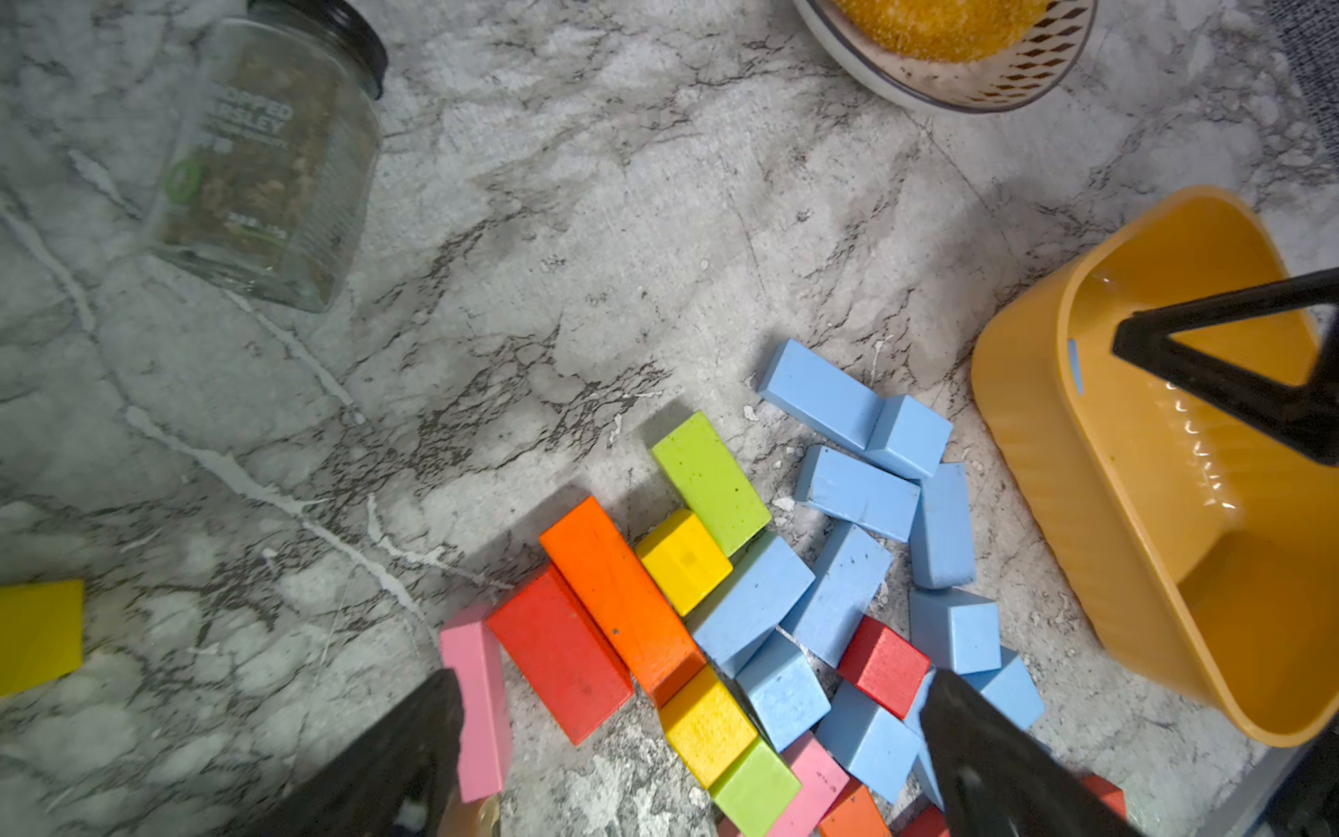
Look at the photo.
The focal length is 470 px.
Q1. When shrinking the frame from the right edge only, which survives the crop longest, the spice jar or the yellow cube near column 685, row 562?
A1. the spice jar

Q2. In Hebrew reading order, which of the green bar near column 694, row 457 or the spice jar would be read first?
A2. the green bar

Q3. If the picture were flipped upside down, would the spice jar be above the yellow cube near column 685, row 562?
A3. no

